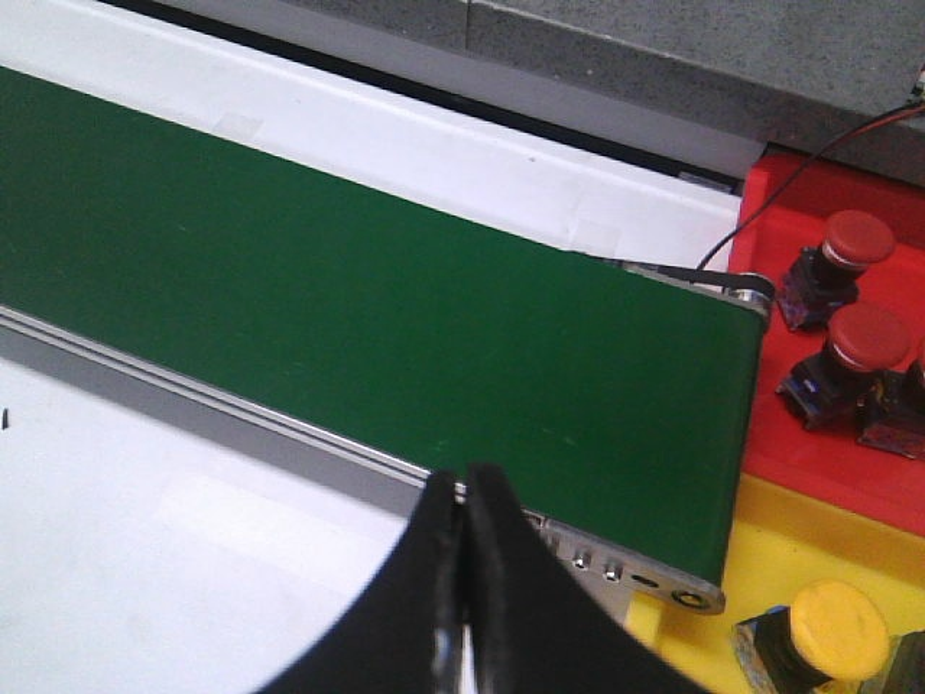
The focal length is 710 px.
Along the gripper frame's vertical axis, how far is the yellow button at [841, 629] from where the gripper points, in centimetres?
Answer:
down: 13.5 centimetres
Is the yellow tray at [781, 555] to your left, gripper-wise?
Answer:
no
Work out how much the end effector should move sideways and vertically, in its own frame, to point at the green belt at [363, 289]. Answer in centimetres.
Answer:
left: 5.3 centimetres, then down: 3.8 centimetres
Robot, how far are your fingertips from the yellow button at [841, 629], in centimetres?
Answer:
roughly 23.4 centimetres
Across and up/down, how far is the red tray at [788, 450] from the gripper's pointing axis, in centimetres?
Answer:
right: 18.1 centimetres, then down: 13.4 centimetres
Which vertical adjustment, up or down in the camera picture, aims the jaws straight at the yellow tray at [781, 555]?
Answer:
down
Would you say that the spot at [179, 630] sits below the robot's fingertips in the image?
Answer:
yes
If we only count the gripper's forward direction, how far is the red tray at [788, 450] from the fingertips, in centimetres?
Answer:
roughly 25.7 centimetres
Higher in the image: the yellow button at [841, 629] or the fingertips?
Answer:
the fingertips
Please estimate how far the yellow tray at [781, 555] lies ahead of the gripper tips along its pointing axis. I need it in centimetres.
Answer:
roughly 20.9 centimetres
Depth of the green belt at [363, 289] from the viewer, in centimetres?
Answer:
roughly 36.7 centimetres
